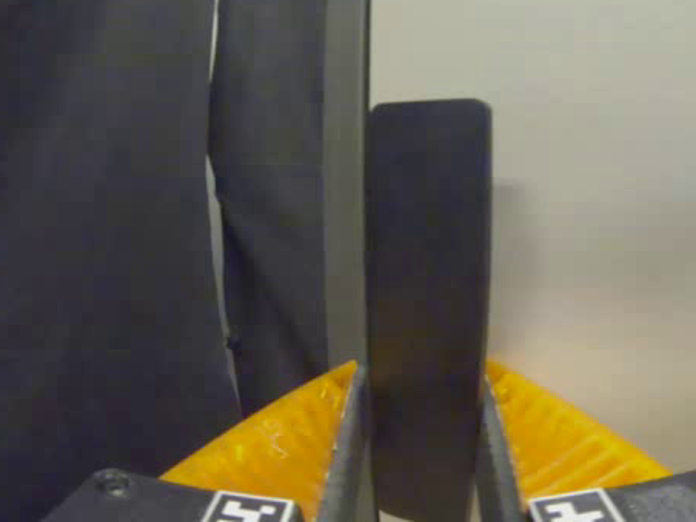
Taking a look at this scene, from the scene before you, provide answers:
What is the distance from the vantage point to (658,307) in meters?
0.115

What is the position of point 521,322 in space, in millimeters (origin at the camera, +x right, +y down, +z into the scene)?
(51, 22, 140)

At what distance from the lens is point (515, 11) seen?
0.122 m

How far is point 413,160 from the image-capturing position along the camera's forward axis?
0.359 feet

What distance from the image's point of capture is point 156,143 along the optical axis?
845 mm

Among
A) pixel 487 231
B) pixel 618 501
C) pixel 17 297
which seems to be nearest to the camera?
pixel 618 501

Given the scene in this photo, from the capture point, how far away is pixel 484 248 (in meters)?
0.107

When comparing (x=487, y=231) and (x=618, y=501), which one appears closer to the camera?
(x=618, y=501)

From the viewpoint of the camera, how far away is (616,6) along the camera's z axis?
104 mm

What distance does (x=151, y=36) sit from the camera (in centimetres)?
79.1

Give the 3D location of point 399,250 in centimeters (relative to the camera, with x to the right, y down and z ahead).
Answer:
(1.2, -0.3, 11.7)

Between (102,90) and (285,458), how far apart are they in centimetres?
85.2

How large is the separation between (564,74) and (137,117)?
850 millimetres

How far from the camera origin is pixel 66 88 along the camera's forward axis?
2.255ft

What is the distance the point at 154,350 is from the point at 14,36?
668 mm

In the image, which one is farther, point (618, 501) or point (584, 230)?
point (584, 230)

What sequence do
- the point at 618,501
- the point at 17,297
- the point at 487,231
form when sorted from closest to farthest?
the point at 618,501, the point at 487,231, the point at 17,297

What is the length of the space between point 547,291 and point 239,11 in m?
1.023

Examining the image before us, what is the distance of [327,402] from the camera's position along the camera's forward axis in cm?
12.9

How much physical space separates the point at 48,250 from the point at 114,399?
320mm

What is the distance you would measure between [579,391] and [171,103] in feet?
2.986

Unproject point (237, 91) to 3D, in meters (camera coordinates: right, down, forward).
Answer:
(-0.231, -0.378, 0.924)

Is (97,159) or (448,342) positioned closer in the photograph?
(448,342)
